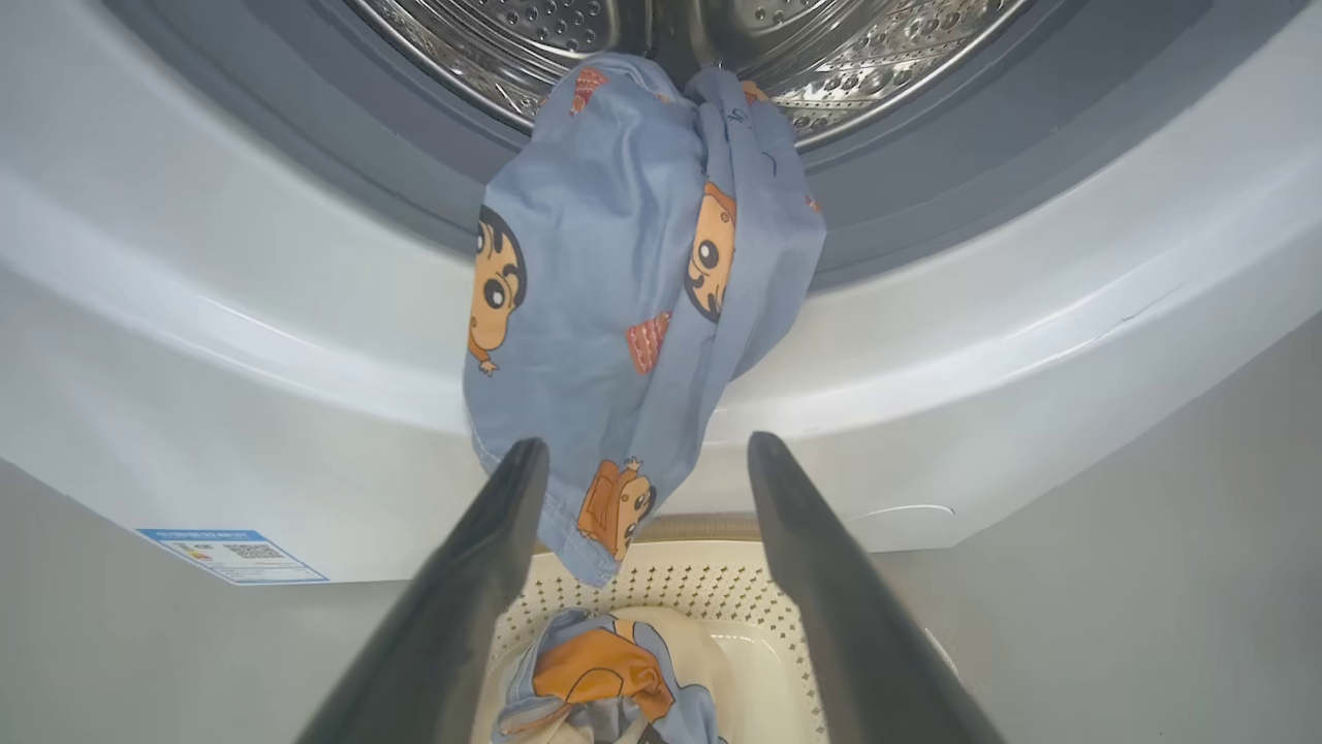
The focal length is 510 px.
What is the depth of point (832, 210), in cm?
17.7
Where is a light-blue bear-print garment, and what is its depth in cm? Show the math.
Position in the image: (654, 234)
Edge pixels: (483, 206), (733, 379)
Apparent span = sqrt((733 - 483)^2 + (379 - 206)^2) = 304 px
Actual span ≈ 9.6 cm
Depth = focal length * actual span / apparent span = 510 * 9.6 / 304 = 16.1 cm
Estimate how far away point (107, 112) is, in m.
0.115
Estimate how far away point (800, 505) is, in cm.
8.1
